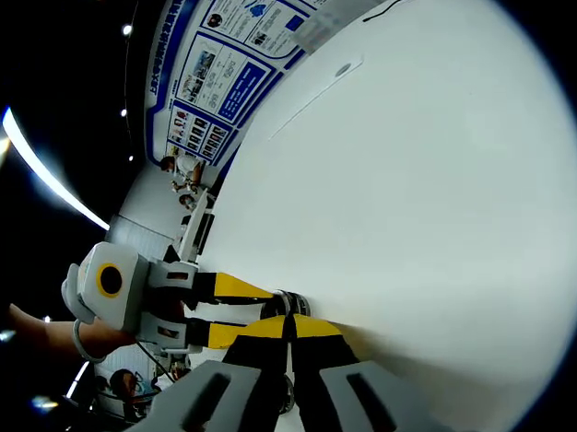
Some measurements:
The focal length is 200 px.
Need depth of the spot at (145, 122) from the camera.
Options: 55.5 inches | 183.1 inches | 30.6 inches | 100.8 inches
100.8 inches
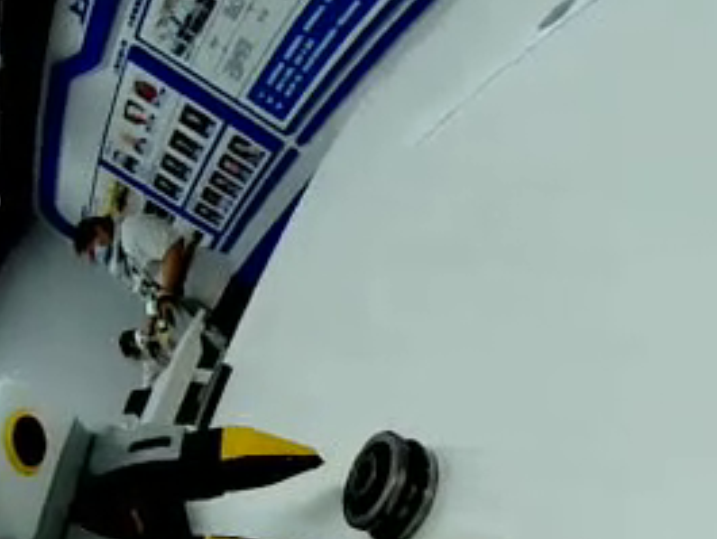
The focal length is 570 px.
Need depth of the spot at (204, 236) from the camera.
Options: 88.3 inches | 155.3 inches
155.3 inches
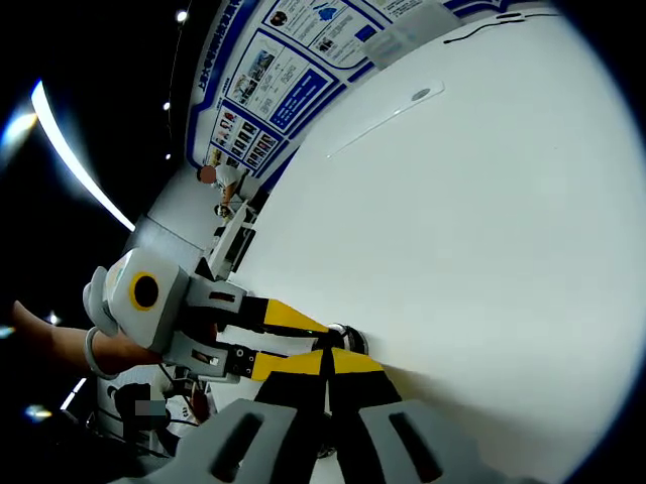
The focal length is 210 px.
Need depth of the spot at (432, 102) from the camera.
Options: 4.8 inches | 8.9 inches
8.9 inches
